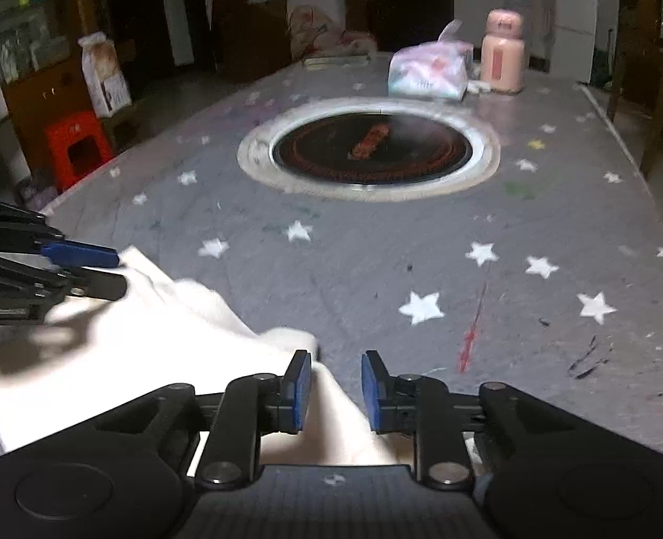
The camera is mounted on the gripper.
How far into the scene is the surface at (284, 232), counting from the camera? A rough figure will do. around 31 centimetres
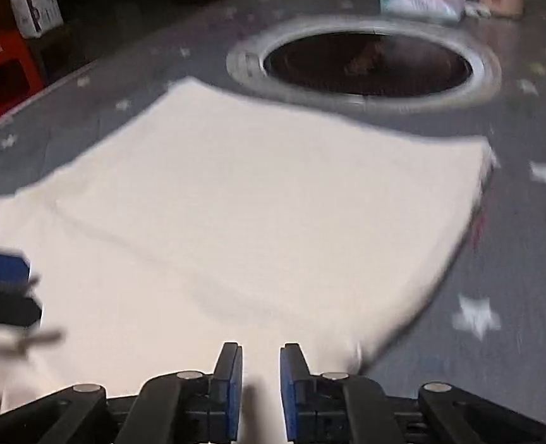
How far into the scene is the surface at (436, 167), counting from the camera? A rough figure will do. around 30 centimetres
